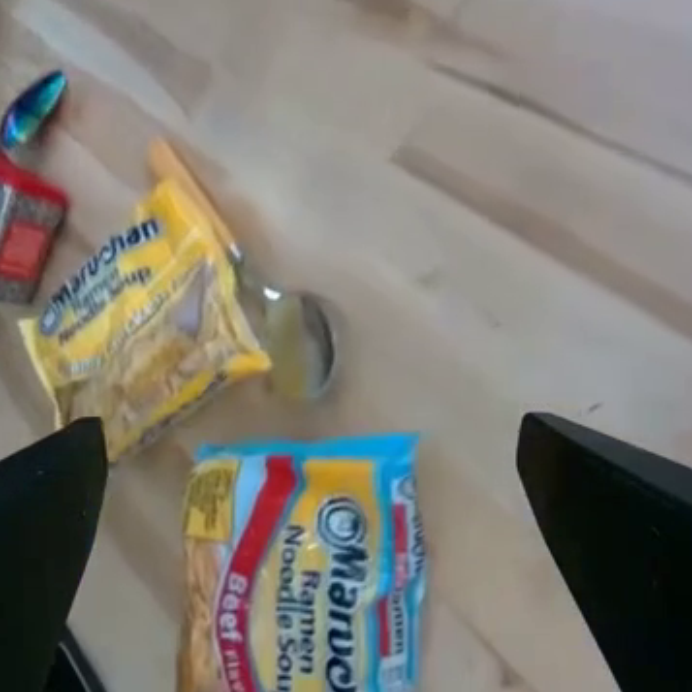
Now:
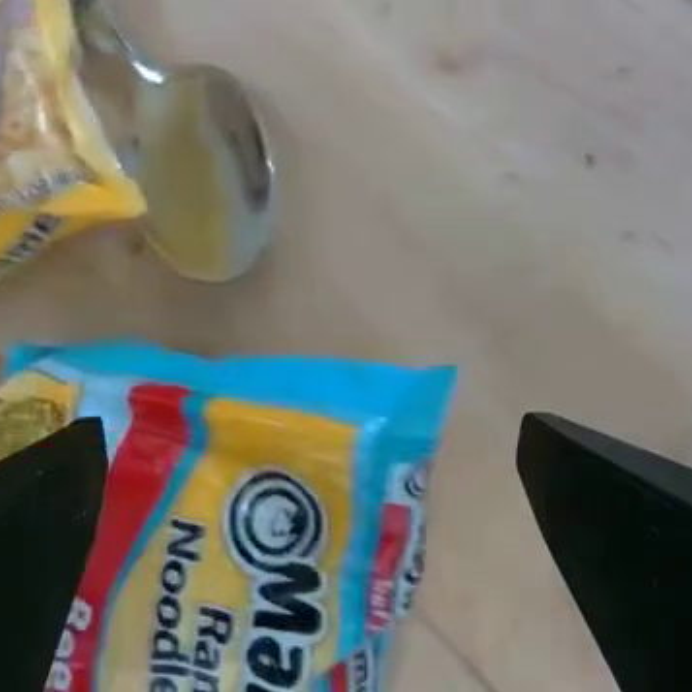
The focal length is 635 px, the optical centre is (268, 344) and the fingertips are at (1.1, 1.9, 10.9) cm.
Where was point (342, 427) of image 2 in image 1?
[366, 466]
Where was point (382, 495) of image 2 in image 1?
[390, 499]
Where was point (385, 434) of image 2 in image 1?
[386, 465]
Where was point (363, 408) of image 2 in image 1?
[375, 454]
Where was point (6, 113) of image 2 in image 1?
[204, 323]
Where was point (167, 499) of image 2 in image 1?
[286, 515]
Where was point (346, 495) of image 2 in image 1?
[373, 502]
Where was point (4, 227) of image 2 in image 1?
[203, 379]
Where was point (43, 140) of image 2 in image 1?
[222, 335]
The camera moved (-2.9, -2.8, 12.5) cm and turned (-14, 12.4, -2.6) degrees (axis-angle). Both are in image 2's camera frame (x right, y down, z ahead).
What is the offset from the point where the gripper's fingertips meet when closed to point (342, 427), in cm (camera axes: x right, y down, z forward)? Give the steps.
Match in image 1: (366, 466)
Lens distortion: small
Without the rotation = (366, 466) rotated by (14, -12.4, 2.6) degrees = (225, 310)
Parallax in x = 225 - 342 = -117 px
Pixels from centre = 225 - 268 = -43 px
Depth = (focal length * move right - pixels from centre * move ahead) / parallax = (635 * (-2.9) - (-43) * 12.5) / (-117) = (-1841.5 - (-537.5)) / (-117) = -1304 / (-117) = 11.1 cm
Right of the camera = (x - centre x) * depth / focal length = (342 - 268) * 11.1 / 635 = 1.3 cm
Down from the camera = (y - centre y) * depth / focal length = (427 - 344) * 11.1 / 635 = 1.5 cm
From the fingertips = (right, down, depth) - fingertips = (1.3, 1.5, 11.1) - (1.1, 1.9, 10.9) = (0.2, -0.4, 0.2) cm
Would closing now pinch that exact spot? yes
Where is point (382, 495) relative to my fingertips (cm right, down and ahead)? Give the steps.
Match in image 1: (390, 499)
Lens distortion: small
Without the rotation = (390, 499) rotated by (14, -12.4, 2.6) degrees = (246, 341)
Parallax in y = 341 - 495 = -154 px
Pixels from centre = 341 - 344 = -3 px
Depth = (focal length * move down - pixels from centre * move ahead) / parallax = (635 * (-2.8) - (-3) * 12.5) / (-154) = (-1778 - (-37.5)) / (-154) = -1740.5 / (-154) = 11.3 cm
Right of the camera = (x - centre x) * depth / focal length = (382 - 268) * 11.3 / 635 = 2.0 cm
Down from the camera = (y - centre y) * depth / focal length = (495 - 344) * 11.3 / 635 = 2.7 cm
From the fingertips = (right, down, depth) - fingertips = (2.0, 2.7, 11.3) - (1.1, 1.9, 10.9) = (0.9, 0.8, 0.4) cm
Would closing now pinch that exact spot? yes
